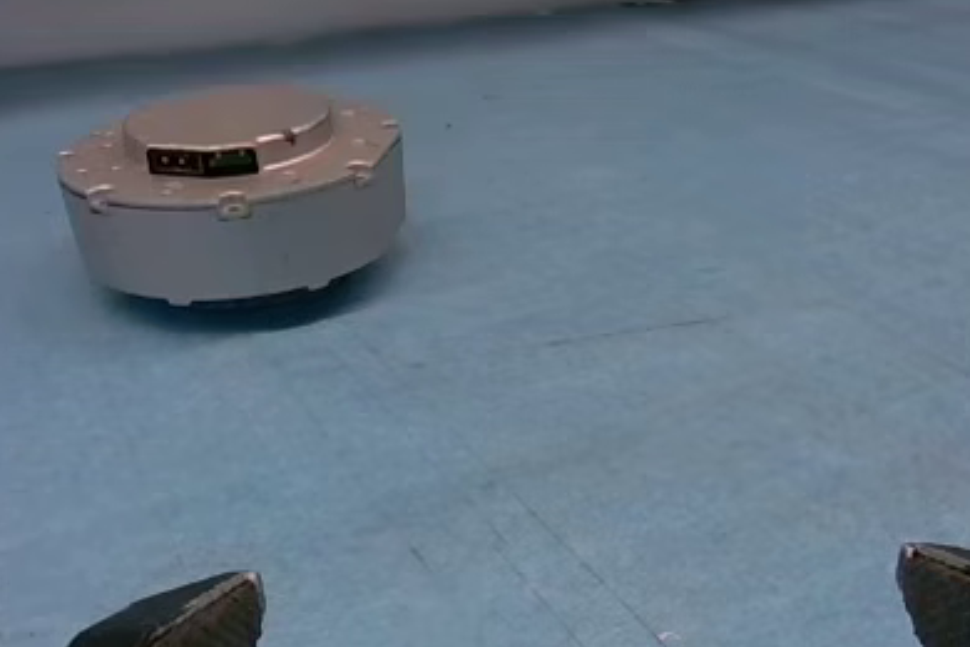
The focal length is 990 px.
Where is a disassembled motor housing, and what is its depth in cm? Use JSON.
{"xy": [230, 192], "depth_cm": 24.4}
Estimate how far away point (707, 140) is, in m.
0.39
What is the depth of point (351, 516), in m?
0.20
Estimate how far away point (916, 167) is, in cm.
36.0
